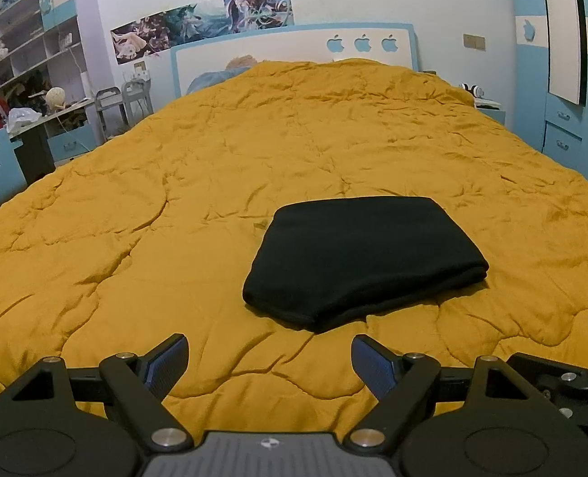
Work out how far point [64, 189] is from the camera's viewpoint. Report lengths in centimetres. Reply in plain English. Looks like 68 cm.
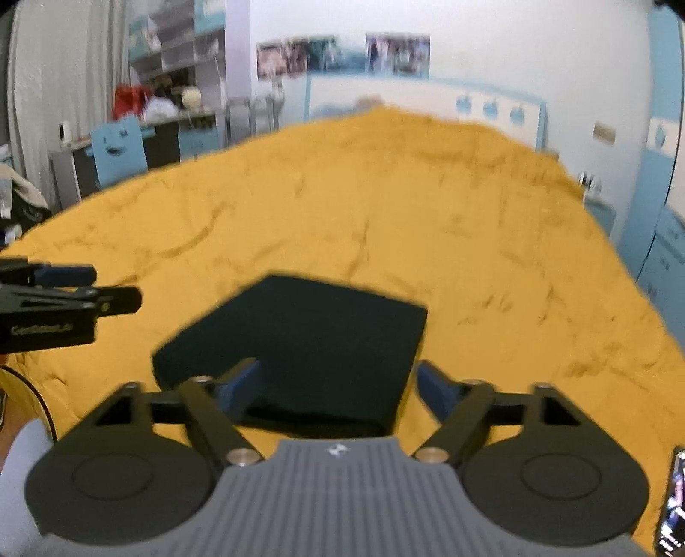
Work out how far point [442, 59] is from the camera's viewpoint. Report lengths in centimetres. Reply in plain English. Looks like 147 cm.
